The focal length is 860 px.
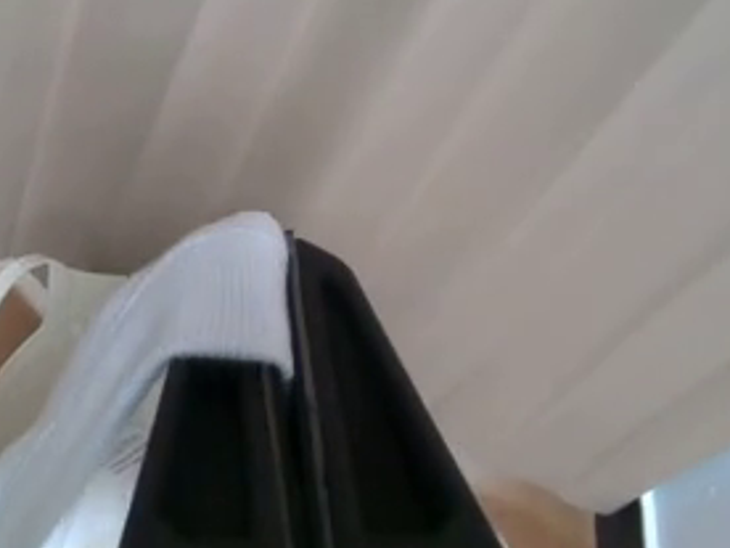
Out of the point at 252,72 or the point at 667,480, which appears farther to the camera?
the point at 667,480

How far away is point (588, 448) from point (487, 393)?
0.156 meters

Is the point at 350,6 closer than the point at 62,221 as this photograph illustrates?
Yes

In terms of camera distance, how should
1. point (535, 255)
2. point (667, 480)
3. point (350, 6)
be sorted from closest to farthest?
point (350, 6)
point (535, 255)
point (667, 480)

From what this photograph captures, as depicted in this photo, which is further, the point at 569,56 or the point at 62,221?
the point at 62,221

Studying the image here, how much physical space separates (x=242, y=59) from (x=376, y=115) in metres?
0.136

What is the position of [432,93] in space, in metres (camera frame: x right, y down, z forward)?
(0.057, -0.161, 0.798)

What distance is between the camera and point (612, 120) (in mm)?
798

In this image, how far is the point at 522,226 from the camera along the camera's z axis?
896 mm

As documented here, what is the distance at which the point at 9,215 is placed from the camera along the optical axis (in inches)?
39.07

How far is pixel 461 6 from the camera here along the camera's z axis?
0.737 meters

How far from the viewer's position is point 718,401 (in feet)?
3.406

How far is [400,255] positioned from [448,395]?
250mm

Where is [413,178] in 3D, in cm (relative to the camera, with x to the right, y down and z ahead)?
(4.4, -9.3, 86.7)

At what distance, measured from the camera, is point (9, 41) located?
803 millimetres

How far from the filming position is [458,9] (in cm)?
73.9

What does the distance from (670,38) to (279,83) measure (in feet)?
1.079

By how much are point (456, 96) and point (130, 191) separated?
1.211 ft

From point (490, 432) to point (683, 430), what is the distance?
0.224 metres

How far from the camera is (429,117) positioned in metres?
0.817

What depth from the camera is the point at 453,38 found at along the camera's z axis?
0.756m

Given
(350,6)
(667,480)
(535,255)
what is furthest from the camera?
(667,480)

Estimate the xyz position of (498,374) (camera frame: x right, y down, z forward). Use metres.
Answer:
(0.155, 0.122, 1.067)
